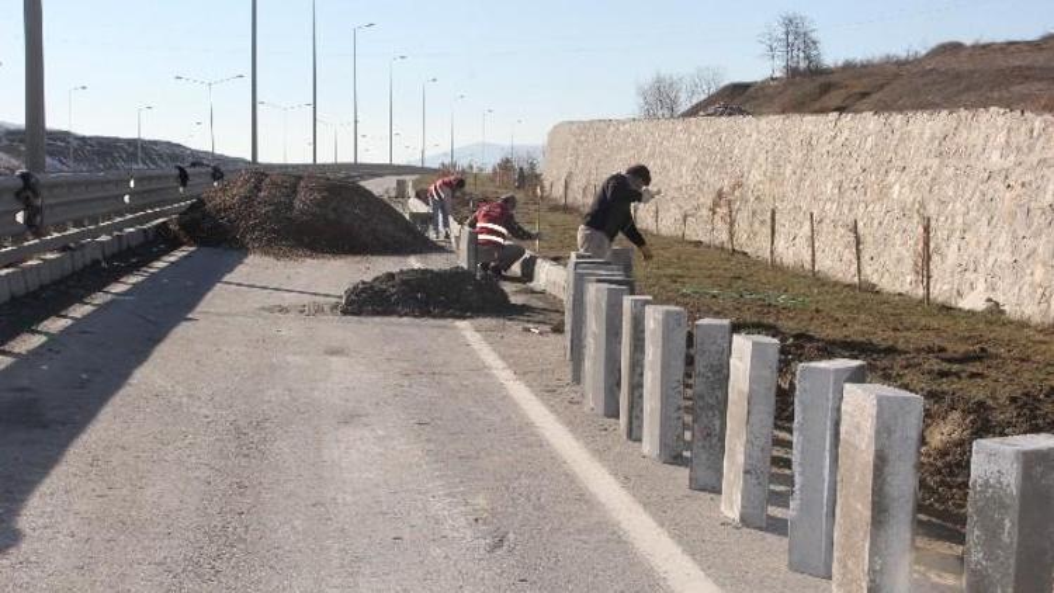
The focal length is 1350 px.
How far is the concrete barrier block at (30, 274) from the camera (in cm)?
1457.0
